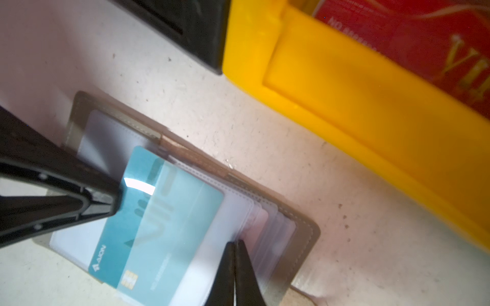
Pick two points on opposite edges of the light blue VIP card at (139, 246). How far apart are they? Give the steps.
Physical span: about 8.3 cm
Edges: (117, 289), (181, 169)
Apparent span = sqrt((181 - 117)^2 + (289 - 169)^2) = 136 px
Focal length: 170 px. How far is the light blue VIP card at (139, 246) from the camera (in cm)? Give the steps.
Depth = focal length * physical span / apparent span = 170 * 8.3 / 136 = 10.4 cm
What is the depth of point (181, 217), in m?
0.096
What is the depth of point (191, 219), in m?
0.096
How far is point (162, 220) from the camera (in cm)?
9.7
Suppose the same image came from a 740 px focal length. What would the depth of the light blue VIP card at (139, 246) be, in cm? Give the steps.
Depth = focal length * physical span / apparent span = 740 * 8.3 / 136 = 45.2 cm
